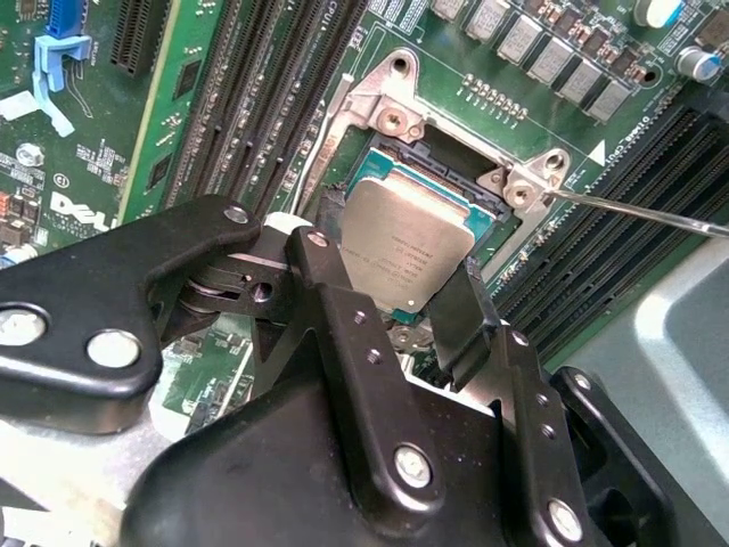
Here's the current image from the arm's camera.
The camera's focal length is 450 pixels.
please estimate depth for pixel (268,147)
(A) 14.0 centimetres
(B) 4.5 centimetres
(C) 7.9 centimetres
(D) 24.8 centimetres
(A)
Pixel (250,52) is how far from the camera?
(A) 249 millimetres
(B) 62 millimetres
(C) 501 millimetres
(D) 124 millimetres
(D)
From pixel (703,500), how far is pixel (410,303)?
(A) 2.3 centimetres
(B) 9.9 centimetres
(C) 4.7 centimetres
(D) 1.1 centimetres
(B)
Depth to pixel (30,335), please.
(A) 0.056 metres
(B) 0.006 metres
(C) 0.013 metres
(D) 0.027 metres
(A)
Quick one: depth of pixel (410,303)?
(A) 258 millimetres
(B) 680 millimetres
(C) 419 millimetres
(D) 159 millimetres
(D)
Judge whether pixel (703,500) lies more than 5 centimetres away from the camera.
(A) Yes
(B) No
(A)
